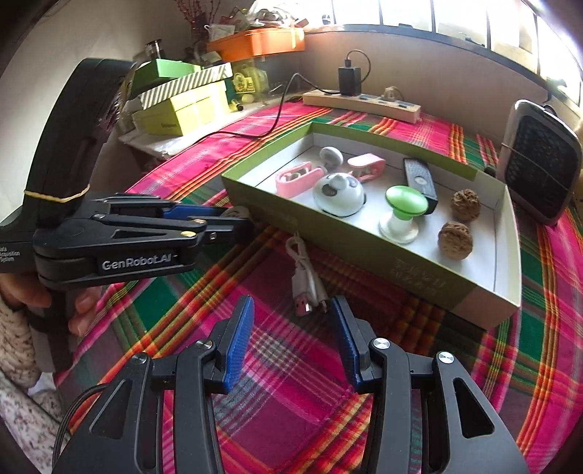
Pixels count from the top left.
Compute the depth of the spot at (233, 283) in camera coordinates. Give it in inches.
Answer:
6.0in
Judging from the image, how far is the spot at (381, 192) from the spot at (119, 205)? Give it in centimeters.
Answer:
21.9cm
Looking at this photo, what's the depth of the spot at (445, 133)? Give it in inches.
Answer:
11.9in
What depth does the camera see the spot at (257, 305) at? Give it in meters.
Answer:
0.140m
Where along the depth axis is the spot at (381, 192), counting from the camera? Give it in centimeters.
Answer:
19.5cm
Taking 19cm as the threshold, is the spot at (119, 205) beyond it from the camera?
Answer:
no
